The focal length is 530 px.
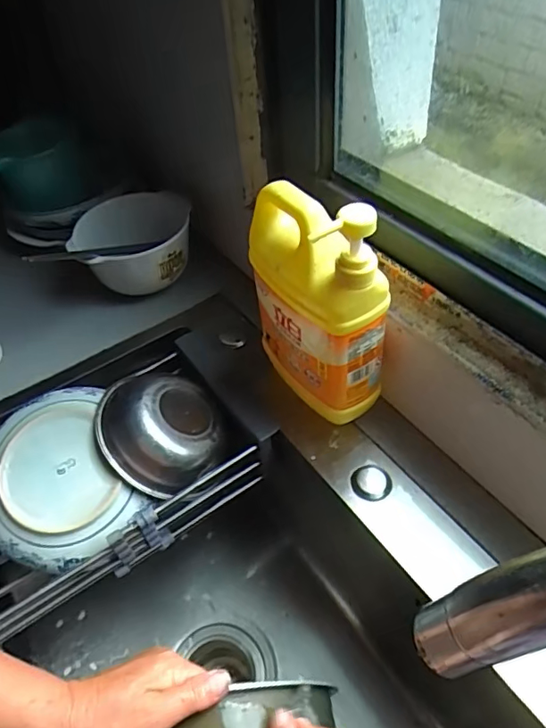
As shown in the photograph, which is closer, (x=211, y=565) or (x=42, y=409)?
(x=42, y=409)

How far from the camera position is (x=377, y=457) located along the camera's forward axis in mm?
523

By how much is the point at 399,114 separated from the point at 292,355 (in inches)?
13.94

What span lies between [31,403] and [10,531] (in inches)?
5.45

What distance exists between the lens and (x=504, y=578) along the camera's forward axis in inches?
5.86

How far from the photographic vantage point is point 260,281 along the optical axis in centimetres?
50.4

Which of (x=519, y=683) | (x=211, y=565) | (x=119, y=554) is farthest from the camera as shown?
(x=211, y=565)

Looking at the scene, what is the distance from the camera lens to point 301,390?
553 millimetres

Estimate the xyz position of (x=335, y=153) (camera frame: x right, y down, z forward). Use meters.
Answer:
(0.062, -0.207, 0.517)

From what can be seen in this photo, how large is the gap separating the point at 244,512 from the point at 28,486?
1.459 feet

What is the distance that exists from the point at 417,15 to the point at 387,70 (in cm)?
6.6

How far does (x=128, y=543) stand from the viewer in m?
0.531

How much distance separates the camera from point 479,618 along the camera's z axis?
0.155 meters

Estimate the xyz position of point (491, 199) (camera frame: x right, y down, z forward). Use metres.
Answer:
(0.260, -0.196, 0.627)

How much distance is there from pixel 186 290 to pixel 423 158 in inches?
14.25

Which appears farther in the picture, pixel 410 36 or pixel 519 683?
pixel 410 36

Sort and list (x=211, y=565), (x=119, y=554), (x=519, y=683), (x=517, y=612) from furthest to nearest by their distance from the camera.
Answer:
(x=211, y=565) → (x=119, y=554) → (x=519, y=683) → (x=517, y=612)

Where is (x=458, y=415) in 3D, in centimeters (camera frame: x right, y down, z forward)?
(20.8, 5.8, 59.0)

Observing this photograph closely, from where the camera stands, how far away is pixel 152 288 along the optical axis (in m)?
0.698

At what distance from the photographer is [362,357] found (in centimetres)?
47.3

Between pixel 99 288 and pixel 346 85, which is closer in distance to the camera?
pixel 346 85

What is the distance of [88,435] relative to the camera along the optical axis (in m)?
0.560

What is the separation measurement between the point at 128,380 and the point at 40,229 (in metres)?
0.295
